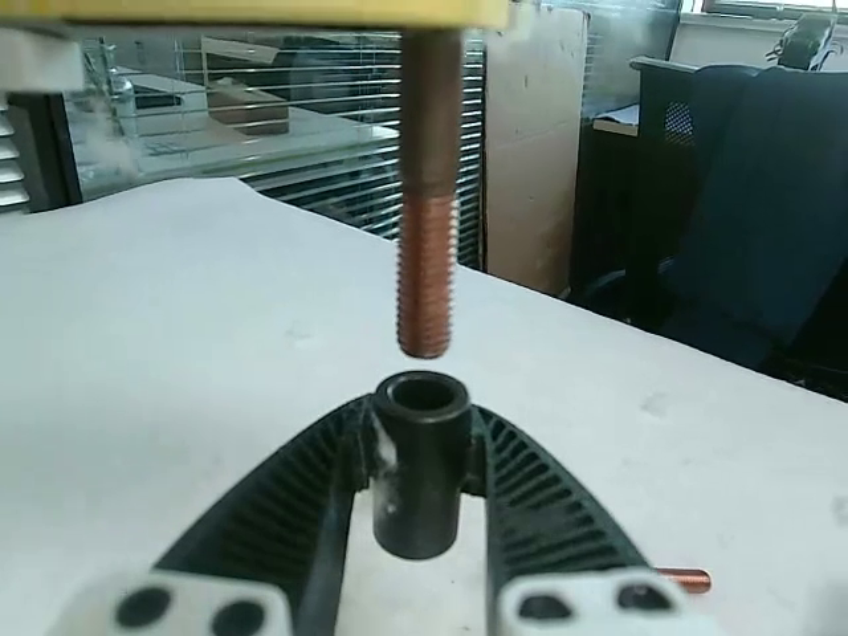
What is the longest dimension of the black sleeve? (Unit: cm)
It comes to about 4.0 cm.
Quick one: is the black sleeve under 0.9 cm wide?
No.
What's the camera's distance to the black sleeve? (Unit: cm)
About 11.9 cm.
